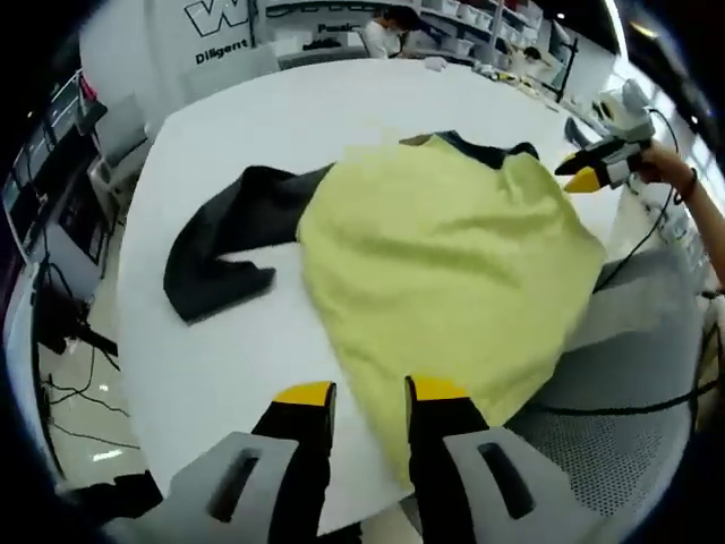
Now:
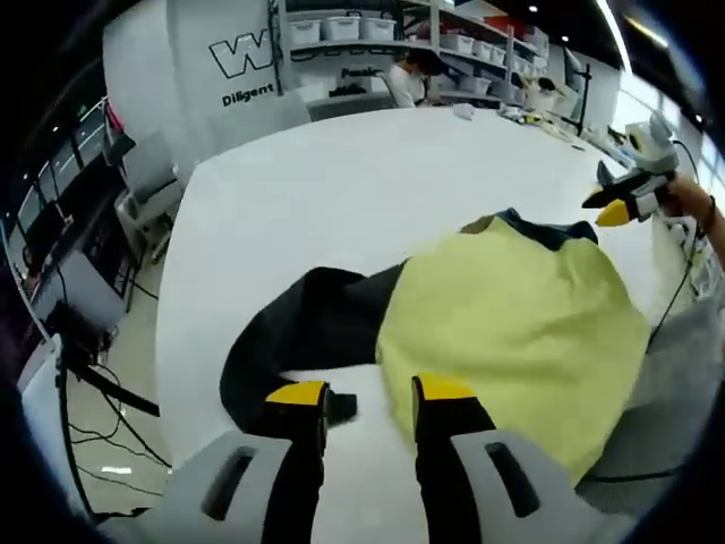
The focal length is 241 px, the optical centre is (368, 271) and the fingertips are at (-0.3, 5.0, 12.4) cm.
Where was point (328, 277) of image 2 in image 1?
[263, 174]
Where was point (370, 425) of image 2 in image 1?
[283, 295]
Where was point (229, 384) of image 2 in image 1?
[170, 269]
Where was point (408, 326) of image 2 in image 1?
[332, 214]
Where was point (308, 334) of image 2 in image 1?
[241, 222]
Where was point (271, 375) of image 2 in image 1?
[206, 256]
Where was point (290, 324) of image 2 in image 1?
[226, 214]
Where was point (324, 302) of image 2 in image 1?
[257, 195]
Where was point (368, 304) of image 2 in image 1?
[295, 196]
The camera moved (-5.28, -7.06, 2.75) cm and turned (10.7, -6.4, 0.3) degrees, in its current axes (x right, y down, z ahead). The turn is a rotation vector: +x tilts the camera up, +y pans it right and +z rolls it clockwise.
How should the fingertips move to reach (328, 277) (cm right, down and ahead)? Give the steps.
Same point in image 1: (263, 174)
Lens distortion: too large to triangulate
Estimated depth ≈ 24.7 cm
Right of the camera = (x − centre x) × depth / focal length = (328 − 368) × 24.7 / 241 = -4.1 cm
Down from the camera = (y − centre y) × depth / focal length = (277 − 271) × 24.7 / 241 = 0.6 cm
From the fingertips = (right, down, depth) − fingertips = (-4.1, 0.6, 24.7) − (-0.3, 5.0, 12.4) = (-3.8, -4.4, 12.3) cm
Between the fingers? no
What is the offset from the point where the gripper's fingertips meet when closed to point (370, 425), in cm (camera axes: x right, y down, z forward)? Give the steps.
Same point in image 1: (283, 295)
Lens distortion: too large to triangulate
Estimated depth ≈ 17.6 cm
Right of the camera ≈ 0.2 cm
Down from the camera ≈ 13.2 cm
From the fingertips = (right, down, depth) − fingertips = (0.2, 13.2, 17.6) − (-0.3, 5.0, 12.4) = (0.5, 8.2, 5.2) cm
Between the fingers? no
